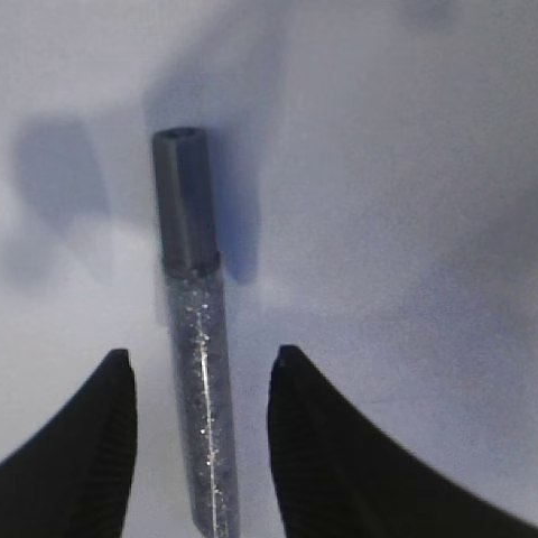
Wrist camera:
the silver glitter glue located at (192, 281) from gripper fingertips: 1.8 centimeters.
